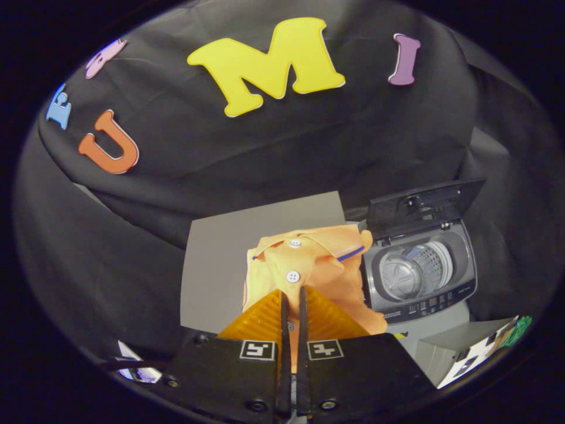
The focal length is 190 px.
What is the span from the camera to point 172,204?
0.837 metres

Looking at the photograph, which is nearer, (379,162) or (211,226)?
(211,226)

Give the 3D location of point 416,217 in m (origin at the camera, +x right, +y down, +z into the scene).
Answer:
(0.359, 0.014, 0.416)

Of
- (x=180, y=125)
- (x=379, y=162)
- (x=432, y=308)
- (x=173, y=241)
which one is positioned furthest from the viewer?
(x=173, y=241)

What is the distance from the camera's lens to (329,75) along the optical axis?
1.217 feet

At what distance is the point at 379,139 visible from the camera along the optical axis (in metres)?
0.642

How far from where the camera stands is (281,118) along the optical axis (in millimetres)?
525

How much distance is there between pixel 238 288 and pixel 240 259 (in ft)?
0.198

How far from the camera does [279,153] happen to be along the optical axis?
0.671 m

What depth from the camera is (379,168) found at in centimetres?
80.7

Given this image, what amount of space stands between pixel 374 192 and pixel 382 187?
0.227 ft

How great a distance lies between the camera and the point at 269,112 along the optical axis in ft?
1.630

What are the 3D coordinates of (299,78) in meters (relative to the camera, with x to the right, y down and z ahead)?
(0.035, -0.413, 0.383)

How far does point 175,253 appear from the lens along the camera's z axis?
105.6 cm

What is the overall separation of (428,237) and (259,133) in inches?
25.87

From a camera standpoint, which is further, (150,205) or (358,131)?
(150,205)

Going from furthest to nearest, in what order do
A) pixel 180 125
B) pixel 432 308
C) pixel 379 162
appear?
pixel 379 162
pixel 180 125
pixel 432 308

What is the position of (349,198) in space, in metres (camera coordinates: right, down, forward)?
(0.395, -0.092, 1.078)

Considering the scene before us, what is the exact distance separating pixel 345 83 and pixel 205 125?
1.473ft

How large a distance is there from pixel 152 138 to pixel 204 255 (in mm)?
518

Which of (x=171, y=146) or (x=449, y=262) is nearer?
(x=449, y=262)

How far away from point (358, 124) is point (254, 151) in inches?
15.49

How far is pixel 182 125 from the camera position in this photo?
48.7 centimetres
